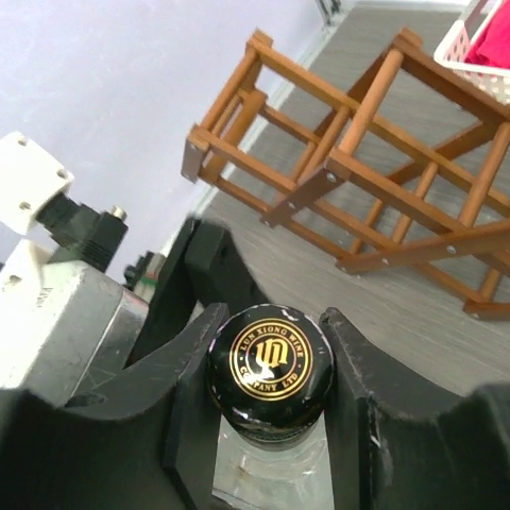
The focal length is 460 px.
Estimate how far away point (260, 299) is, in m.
0.223
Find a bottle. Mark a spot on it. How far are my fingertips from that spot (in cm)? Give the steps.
Where the fingertips would meet: pixel (270, 316), depth ≈ 14.9 cm
Bottle: pixel (271, 363), depth ≈ 10.7 cm
Forward = object depth − fingertip depth = 10.7 − 14.9 = -4.2 cm
Right of the fingertips ≈ 0.1 cm
Down from the fingertips ≈ 0.6 cm
Total distance = √(forward² + right² + down²) = √((-4.2)² + 0.1² + 0.6²) = 4.2 cm
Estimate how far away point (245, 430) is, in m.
0.109
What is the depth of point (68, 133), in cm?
62.6
